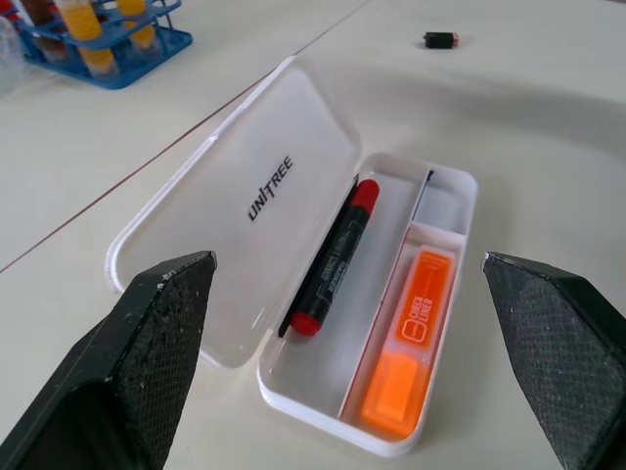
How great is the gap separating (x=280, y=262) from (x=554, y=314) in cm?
16.4

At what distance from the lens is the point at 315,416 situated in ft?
0.594

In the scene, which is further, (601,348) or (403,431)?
(403,431)

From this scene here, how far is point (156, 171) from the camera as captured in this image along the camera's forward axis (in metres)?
0.314

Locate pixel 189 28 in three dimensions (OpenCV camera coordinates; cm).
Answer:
(-15.7, -26.4, 48.5)

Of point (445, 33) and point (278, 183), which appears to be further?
point (445, 33)

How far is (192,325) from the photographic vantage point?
0.083m

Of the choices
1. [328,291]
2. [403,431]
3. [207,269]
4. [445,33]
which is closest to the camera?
[207,269]

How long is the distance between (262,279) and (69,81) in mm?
365

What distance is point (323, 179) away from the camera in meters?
0.262

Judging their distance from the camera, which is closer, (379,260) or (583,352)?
(583,352)

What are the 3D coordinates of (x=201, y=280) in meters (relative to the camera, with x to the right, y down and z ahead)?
(-0.026, 0.010, 0.089)

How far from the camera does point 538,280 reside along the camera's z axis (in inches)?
3.00

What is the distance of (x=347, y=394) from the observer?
19.0cm

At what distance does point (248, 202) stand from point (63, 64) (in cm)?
35.8

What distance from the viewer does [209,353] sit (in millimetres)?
176

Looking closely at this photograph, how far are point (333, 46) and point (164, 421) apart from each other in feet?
1.490

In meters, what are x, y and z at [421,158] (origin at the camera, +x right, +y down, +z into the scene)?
(0.088, -0.064, 0.314)

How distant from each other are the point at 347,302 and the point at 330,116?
132 mm

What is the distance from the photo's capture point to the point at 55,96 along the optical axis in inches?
15.57

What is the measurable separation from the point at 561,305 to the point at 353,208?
7.54 inches

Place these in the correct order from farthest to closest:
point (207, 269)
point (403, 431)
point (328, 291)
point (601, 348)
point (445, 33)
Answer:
point (445, 33) → point (328, 291) → point (403, 431) → point (207, 269) → point (601, 348)

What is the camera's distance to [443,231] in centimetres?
24.9
